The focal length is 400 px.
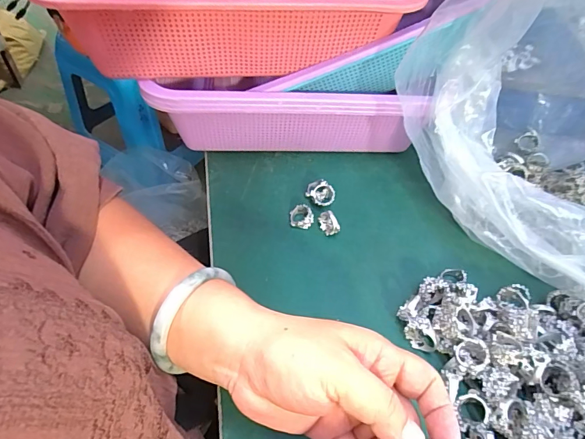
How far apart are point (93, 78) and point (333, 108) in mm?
906

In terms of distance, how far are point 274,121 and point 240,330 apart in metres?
0.22

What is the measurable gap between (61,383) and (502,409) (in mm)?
250

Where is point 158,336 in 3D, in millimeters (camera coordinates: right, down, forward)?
(-76, 66, 229)

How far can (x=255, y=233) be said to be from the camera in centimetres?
37.1

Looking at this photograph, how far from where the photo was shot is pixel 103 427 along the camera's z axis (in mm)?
163

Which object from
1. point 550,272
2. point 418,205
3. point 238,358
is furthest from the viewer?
point 418,205

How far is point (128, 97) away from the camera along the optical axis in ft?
3.39

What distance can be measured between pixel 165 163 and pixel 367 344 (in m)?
0.83

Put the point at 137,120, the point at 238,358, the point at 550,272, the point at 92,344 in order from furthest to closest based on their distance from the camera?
the point at 137,120 → the point at 550,272 → the point at 238,358 → the point at 92,344

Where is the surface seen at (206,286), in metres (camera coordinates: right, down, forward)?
(-0.051, 0.040, 0.241)

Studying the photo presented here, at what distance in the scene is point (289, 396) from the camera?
195 millimetres

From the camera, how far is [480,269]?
357 millimetres

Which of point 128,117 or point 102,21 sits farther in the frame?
point 128,117

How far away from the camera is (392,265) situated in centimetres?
35.7

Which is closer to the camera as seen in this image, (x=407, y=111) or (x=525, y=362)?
(x=525, y=362)

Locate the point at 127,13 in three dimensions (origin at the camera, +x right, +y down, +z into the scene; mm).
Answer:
(-120, -150, 295)

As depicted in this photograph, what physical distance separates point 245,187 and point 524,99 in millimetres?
317

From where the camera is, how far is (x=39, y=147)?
25.7cm

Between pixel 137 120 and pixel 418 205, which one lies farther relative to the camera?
pixel 137 120

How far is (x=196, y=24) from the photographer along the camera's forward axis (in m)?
0.30

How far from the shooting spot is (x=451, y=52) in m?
0.35

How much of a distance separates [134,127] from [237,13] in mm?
871
